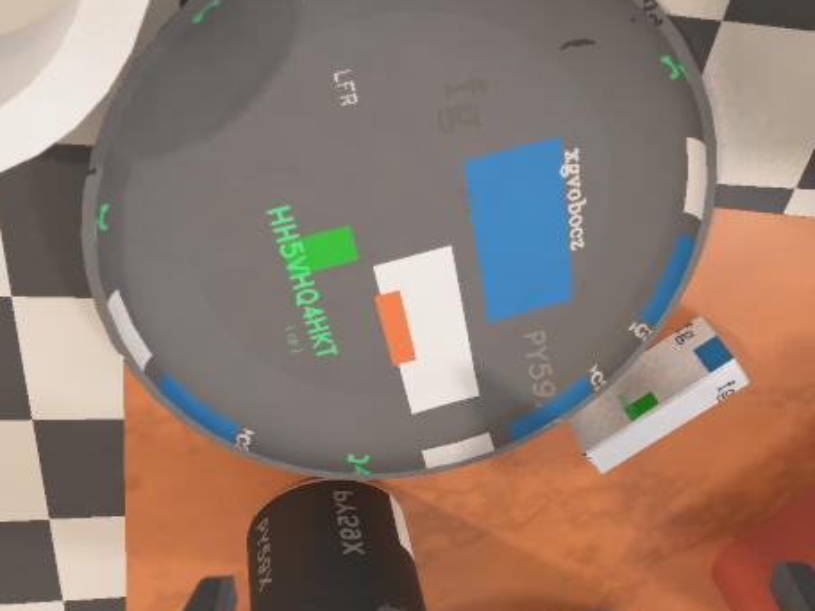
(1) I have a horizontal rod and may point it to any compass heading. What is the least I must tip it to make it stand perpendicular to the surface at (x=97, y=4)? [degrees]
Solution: 90°.
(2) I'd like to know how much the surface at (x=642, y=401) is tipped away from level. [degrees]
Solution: 90°.
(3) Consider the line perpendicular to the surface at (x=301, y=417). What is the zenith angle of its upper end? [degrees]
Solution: 23°.
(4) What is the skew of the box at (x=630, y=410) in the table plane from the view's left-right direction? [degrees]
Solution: 37°.
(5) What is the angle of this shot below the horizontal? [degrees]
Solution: 53°.
